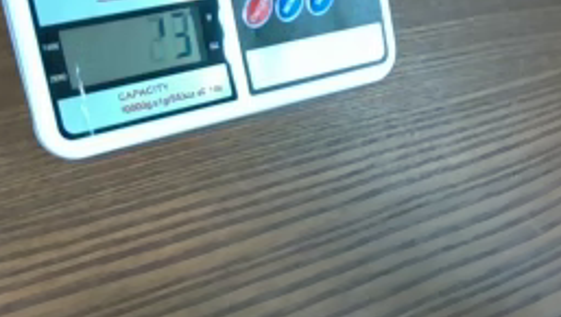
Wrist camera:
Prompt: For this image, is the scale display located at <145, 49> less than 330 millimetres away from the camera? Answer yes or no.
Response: yes

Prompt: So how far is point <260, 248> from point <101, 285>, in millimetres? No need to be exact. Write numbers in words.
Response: sixty-five millimetres

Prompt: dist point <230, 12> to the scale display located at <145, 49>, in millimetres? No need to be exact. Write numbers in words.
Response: thirty-six millimetres

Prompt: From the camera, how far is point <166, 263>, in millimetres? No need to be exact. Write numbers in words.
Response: two hundred sixty-one millimetres

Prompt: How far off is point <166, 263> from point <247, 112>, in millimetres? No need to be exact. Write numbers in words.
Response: sixty-four millimetres

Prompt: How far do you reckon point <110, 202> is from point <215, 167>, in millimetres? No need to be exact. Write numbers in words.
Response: forty-three millimetres

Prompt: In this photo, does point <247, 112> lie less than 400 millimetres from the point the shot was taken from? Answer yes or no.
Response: yes

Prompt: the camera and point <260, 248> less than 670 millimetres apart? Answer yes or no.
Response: yes

